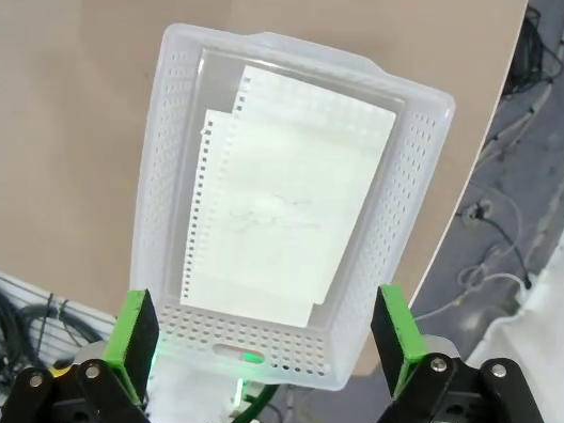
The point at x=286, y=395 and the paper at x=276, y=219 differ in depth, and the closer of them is the paper at x=276, y=219.
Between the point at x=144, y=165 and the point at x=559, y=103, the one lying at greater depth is the point at x=559, y=103.
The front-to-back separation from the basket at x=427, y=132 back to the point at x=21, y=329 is 334 mm.
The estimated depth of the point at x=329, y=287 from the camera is 394 mm.
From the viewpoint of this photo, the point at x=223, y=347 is 366 mm away.
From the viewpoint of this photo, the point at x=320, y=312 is 405 mm away.
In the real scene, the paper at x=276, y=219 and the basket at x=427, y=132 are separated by 163 mm, point to point.
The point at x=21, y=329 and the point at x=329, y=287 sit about 618 mm from each other.
